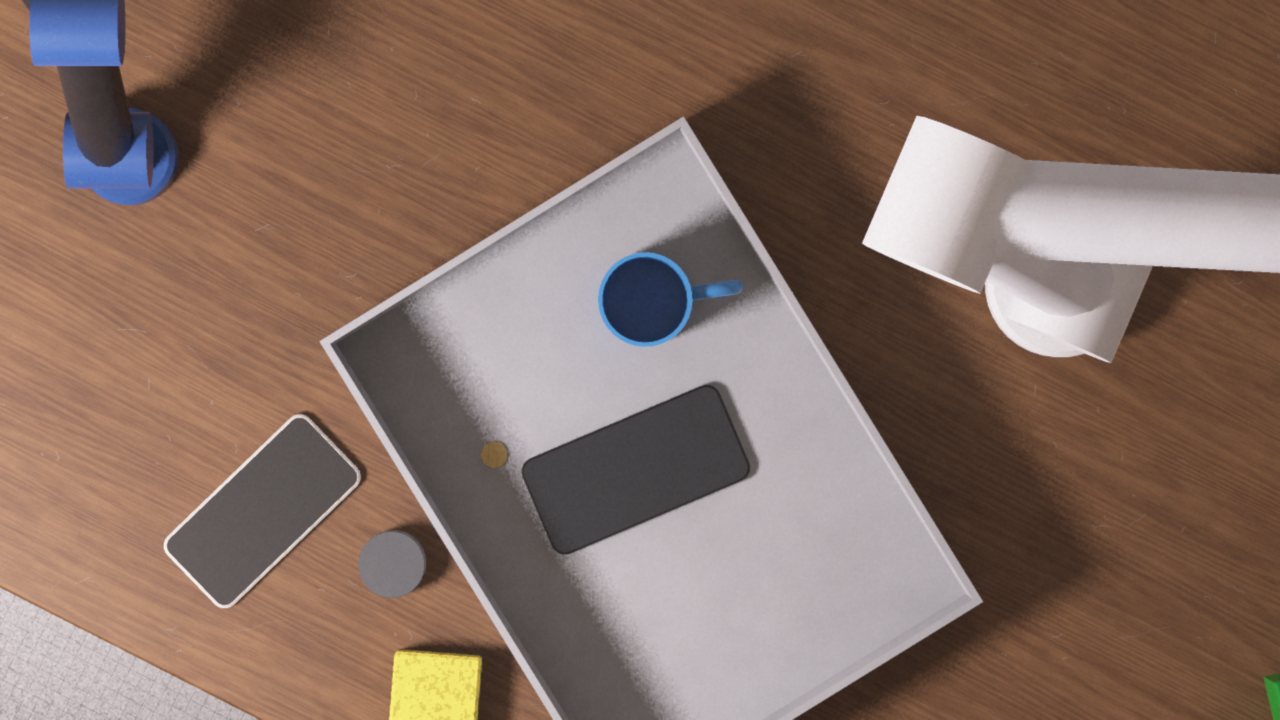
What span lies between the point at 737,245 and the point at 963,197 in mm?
506

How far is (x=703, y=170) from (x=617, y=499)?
243 millimetres

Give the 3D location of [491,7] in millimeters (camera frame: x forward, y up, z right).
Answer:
(3561, 252, -106)

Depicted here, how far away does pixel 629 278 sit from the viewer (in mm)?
3555

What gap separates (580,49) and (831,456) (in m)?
0.34

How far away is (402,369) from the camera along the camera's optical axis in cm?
356.0

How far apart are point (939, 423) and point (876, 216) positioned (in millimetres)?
483

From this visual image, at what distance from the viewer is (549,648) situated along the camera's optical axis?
140.20 inches

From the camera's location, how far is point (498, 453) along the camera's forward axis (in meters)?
3.56

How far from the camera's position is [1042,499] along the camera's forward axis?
3563 mm

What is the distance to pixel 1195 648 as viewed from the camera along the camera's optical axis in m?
3.56

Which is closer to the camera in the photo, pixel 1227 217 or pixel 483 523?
pixel 1227 217

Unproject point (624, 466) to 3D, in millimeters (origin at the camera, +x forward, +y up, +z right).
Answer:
(3552, -76, -11)

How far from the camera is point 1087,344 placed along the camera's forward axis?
333.4cm

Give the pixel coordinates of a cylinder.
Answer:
[392,564]

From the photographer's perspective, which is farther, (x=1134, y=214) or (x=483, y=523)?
(x=483, y=523)

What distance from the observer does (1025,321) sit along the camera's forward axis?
333.9cm

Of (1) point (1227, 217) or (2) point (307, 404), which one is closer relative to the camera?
(1) point (1227, 217)
